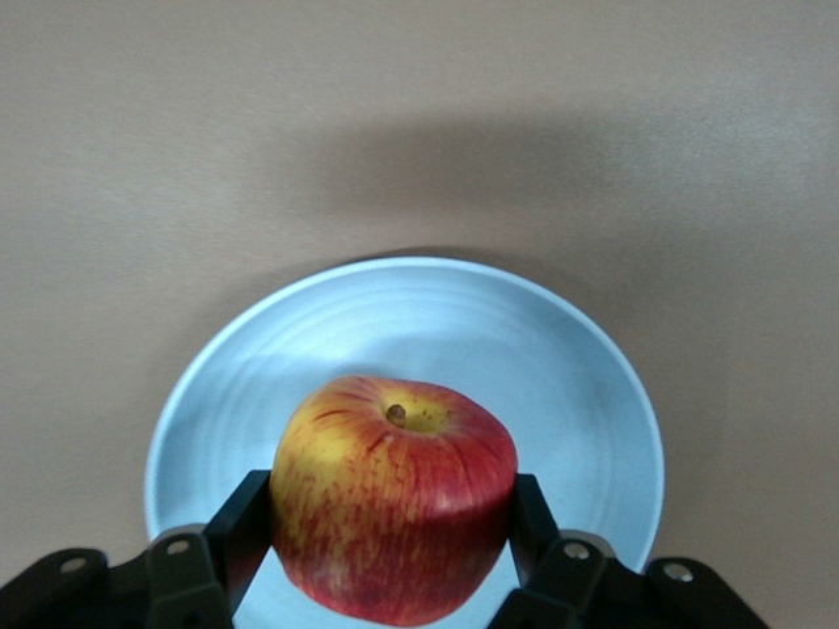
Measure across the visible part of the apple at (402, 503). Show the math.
Actual span ≈ 6.5 cm
Edges: (271, 482), (506, 520)
Span in pixels = √((506 - 271)² + (520 - 482)²) = 238 px
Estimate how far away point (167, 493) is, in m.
0.193
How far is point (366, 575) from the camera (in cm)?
12.4
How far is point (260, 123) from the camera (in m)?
0.180
